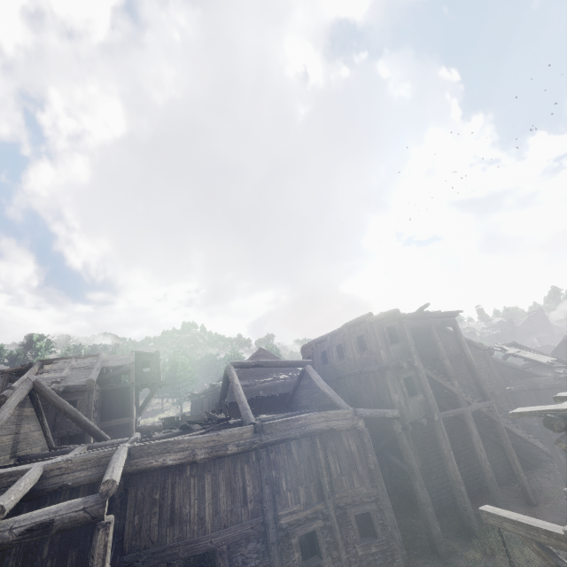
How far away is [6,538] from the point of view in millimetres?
6352

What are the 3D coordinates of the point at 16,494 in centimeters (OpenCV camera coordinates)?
(-672, 532, 714)

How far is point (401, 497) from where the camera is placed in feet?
54.0

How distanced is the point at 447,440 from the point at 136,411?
2426 centimetres

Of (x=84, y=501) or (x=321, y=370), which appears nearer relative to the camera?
(x=84, y=501)

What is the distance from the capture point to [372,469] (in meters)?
12.0

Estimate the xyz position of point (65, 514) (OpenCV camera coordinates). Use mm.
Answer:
(-5257, 5555, 6824)

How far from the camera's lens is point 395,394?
1448 centimetres

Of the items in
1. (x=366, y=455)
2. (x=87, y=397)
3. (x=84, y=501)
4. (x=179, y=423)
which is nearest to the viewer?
(x=84, y=501)

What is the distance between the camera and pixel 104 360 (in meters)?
24.9

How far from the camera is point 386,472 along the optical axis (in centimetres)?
1742

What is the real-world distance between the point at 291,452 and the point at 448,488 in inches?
430

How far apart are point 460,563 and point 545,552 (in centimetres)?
1114

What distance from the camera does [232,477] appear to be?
10258mm

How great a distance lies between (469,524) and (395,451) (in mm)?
4543

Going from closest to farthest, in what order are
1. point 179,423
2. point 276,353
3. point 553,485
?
point 179,423 < point 553,485 < point 276,353

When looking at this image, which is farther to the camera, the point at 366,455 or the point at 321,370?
the point at 321,370

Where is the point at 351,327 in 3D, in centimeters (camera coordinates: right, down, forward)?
(421, 273, 1762)

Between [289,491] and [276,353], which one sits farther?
[276,353]

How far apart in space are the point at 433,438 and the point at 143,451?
51.6ft

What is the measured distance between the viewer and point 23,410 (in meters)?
12.7

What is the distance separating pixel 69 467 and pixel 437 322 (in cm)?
1882

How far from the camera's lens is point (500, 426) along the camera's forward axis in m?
16.2
